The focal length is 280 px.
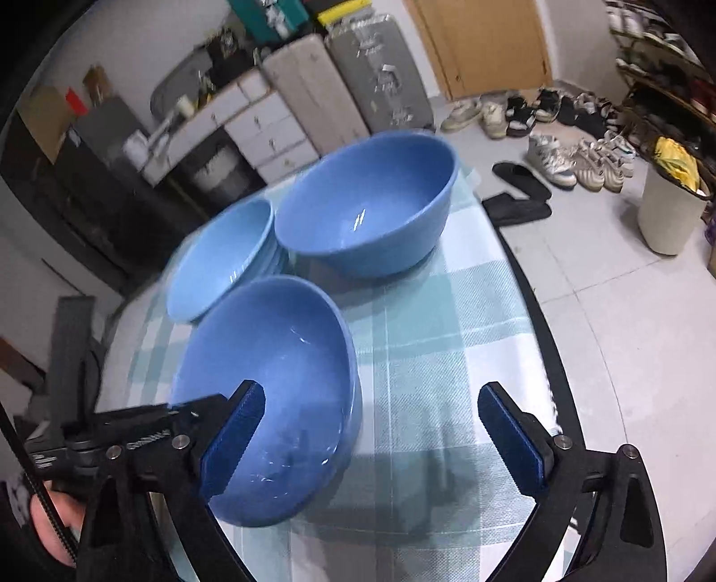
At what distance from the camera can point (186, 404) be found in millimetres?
173

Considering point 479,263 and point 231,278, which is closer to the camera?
point 479,263

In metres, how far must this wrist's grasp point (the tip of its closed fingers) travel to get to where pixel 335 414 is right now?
0.086

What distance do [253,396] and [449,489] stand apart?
0.146 m

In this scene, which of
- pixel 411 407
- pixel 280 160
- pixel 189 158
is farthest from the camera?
pixel 189 158

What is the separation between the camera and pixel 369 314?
25.2 cm

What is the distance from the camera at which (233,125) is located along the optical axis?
1057mm

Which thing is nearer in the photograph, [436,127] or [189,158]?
[436,127]

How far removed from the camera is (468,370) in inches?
7.57

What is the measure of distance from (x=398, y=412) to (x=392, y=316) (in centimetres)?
8.4

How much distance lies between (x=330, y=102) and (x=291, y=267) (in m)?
1.198

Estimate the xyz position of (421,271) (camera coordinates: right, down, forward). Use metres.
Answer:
(0.049, -0.036, 0.254)

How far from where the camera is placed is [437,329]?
219mm

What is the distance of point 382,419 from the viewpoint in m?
0.199

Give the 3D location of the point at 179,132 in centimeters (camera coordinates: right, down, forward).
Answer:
(-102.5, -94.9, 97.3)

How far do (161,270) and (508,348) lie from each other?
2.378m

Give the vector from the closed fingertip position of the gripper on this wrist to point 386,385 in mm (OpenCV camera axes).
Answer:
(12, 23, 83)

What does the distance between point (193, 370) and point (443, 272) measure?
0.783 feet

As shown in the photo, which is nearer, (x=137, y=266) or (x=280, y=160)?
(x=280, y=160)

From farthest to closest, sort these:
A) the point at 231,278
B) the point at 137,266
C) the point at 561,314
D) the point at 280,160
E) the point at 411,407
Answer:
the point at 137,266 → the point at 280,160 → the point at 561,314 → the point at 231,278 → the point at 411,407

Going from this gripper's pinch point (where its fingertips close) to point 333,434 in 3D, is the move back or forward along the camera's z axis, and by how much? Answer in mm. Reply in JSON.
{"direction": "forward", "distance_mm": 60}

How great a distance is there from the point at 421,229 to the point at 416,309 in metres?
0.076

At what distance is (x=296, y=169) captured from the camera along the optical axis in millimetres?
1357

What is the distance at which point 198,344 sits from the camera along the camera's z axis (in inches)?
7.88

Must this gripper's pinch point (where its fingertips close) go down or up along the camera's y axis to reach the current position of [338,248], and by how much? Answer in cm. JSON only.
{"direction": "up", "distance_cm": 7.7}

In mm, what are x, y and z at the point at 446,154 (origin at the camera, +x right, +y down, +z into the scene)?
(66, -133, 204)

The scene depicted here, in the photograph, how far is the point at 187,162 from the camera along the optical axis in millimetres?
1490
